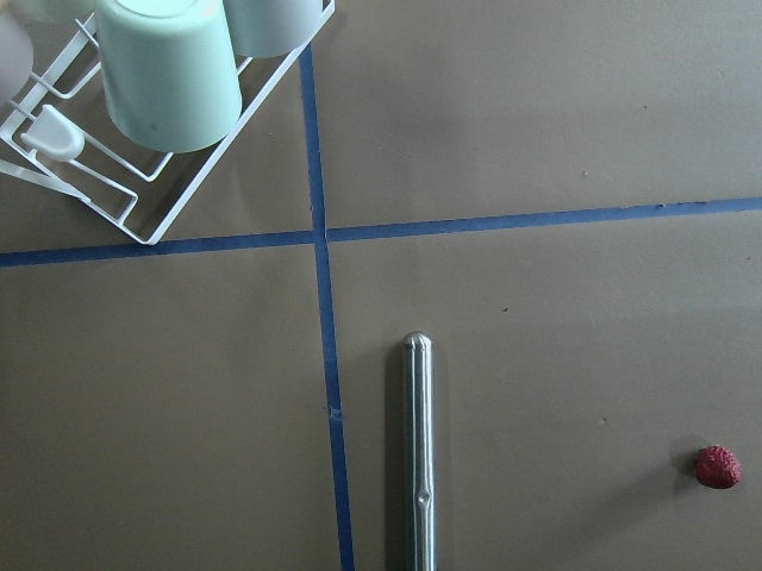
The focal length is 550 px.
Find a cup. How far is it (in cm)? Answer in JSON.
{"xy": [170, 76], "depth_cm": 27.6}
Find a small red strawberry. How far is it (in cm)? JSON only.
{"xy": [718, 466], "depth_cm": 40.8}
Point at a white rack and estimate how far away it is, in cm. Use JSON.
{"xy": [27, 106], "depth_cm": 38.6}
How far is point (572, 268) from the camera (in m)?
0.424
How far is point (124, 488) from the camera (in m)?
0.402
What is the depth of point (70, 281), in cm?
40.0
